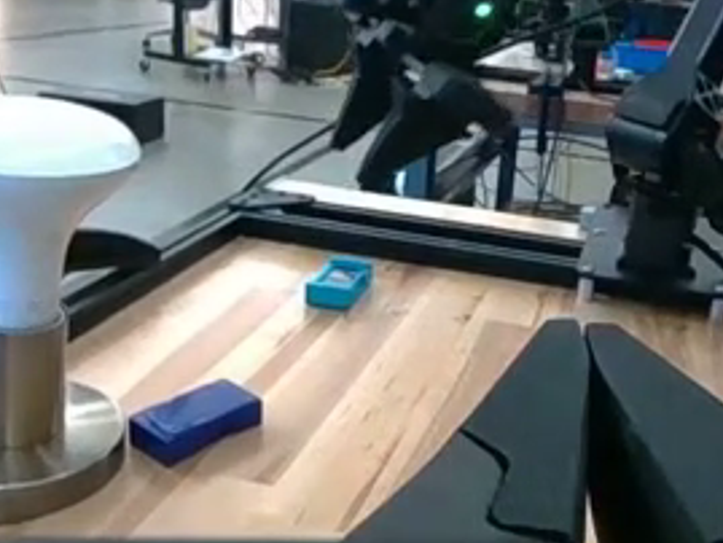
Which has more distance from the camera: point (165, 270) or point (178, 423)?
Point (165, 270).

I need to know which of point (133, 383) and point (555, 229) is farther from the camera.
Point (555, 229).

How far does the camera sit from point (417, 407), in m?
Approx. 0.527 m.

